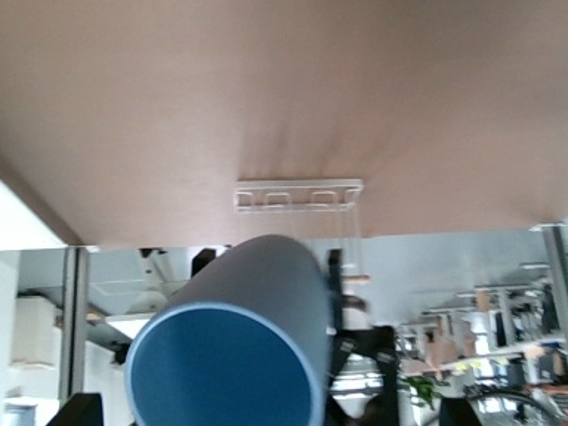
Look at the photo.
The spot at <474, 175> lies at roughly 1.082 m from the camera.
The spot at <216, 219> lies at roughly 1.226 m from the camera.
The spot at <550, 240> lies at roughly 1.492 m from the camera.
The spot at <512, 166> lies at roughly 1.045 m from the camera.
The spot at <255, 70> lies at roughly 0.693 m from the camera.
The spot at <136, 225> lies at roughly 1.232 m from the camera.
